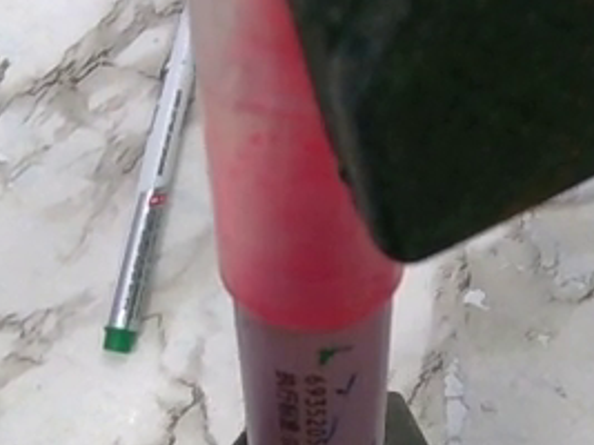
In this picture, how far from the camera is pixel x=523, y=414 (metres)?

about 0.289 metres

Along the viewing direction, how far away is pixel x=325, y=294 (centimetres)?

about 6.5 centimetres

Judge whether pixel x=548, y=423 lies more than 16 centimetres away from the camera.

yes

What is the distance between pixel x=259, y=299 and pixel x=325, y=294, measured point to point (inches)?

about 0.2 inches

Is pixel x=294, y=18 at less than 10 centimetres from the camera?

yes

